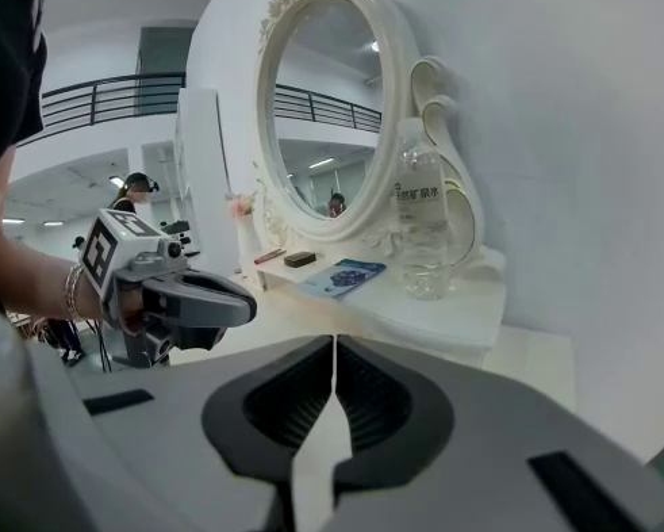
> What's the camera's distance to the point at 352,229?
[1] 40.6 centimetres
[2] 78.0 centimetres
[1] 40.6 centimetres
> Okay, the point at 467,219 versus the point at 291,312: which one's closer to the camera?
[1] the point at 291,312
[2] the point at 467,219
[2] the point at 467,219
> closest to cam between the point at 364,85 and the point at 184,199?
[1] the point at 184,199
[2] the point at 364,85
[2] the point at 364,85
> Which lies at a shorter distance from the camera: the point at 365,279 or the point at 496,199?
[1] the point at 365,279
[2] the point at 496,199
[2] the point at 496,199
